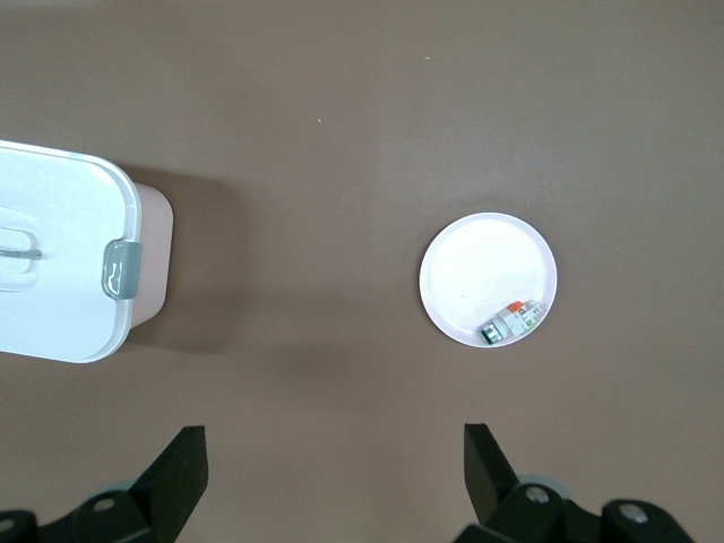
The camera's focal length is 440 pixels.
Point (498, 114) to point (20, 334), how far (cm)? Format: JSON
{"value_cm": 65.2}
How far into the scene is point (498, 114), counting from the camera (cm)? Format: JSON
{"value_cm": 59.4}
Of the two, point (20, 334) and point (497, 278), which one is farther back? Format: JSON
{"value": "point (497, 278)"}
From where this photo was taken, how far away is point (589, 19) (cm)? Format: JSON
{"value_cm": 57.4}
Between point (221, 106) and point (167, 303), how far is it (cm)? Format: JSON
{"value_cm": 29.7}
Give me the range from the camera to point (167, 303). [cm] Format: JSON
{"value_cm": 65.1}
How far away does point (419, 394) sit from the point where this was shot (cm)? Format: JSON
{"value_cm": 64.0}
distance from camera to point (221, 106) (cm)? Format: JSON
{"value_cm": 61.7}
